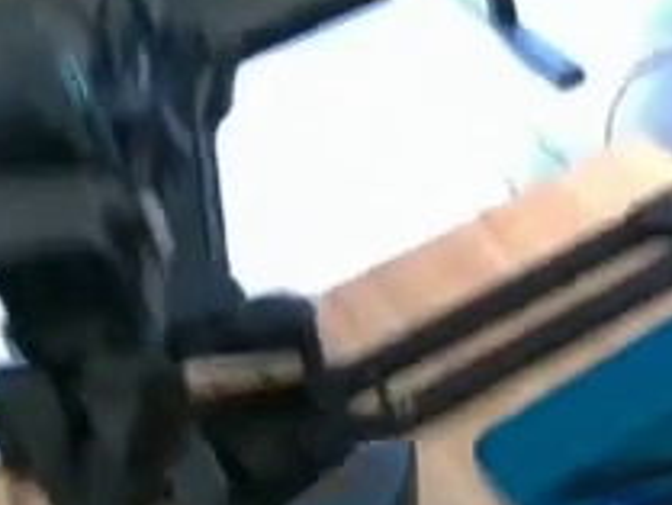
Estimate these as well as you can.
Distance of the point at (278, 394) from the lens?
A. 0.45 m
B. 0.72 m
A. 0.45 m

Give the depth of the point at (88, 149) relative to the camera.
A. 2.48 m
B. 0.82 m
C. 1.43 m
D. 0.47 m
D. 0.47 m

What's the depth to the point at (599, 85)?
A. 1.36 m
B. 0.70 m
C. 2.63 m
C. 2.63 m

